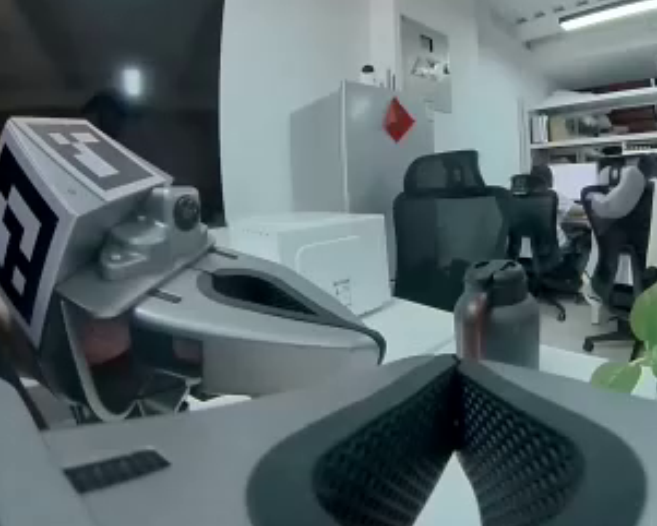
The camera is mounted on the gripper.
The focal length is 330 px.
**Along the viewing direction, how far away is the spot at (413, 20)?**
Roughly 1.69 m.

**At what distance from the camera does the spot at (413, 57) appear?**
Roughly 1.74 m.

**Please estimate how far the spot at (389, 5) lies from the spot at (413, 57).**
Roughly 0.36 m.

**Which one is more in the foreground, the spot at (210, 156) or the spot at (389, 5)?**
The spot at (210, 156).

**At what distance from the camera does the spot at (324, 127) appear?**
Roughly 1.37 m.

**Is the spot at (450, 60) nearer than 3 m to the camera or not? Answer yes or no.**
Yes.

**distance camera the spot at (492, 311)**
Roughly 0.43 m.

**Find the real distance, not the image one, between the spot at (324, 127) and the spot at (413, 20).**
Roughly 1.10 m.

